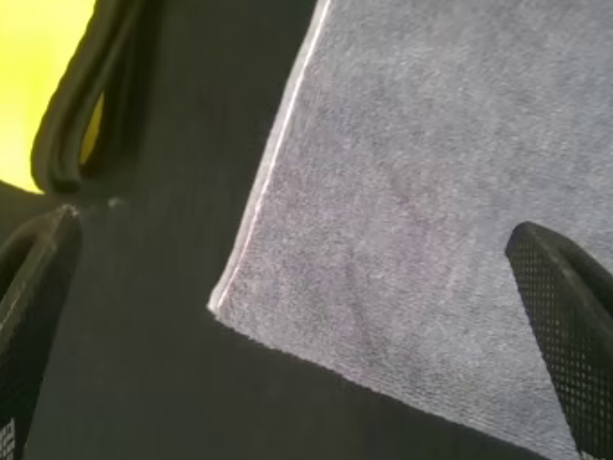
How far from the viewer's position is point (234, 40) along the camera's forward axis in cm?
24.6

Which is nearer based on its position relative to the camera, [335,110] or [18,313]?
[18,313]

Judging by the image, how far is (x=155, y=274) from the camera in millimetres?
266

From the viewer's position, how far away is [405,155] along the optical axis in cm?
23.6

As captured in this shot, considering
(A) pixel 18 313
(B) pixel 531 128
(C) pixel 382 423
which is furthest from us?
(C) pixel 382 423

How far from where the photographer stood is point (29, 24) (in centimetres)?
23.4

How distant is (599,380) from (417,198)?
14.7 cm

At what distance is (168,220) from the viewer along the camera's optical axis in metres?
0.262

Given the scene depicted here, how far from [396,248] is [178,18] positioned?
132 mm

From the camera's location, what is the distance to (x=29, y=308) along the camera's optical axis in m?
0.092

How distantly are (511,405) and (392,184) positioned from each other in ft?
0.346

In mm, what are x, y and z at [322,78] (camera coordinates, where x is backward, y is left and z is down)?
(-239, -6, -60)

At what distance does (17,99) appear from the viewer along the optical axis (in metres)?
0.236

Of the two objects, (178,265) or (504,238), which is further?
(178,265)

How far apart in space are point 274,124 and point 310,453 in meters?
0.152

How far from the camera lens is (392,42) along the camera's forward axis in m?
0.230

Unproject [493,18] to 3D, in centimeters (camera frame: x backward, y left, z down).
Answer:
(-22.5, -6.7, -7.7)

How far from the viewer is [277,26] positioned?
24.3 centimetres

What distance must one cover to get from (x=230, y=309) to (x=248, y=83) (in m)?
0.098

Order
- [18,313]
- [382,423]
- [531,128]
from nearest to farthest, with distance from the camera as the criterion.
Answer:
1. [18,313]
2. [531,128]
3. [382,423]

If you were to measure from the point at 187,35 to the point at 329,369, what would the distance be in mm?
156

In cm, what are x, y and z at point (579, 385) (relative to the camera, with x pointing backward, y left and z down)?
(-10.3, -4.6, 2.7)
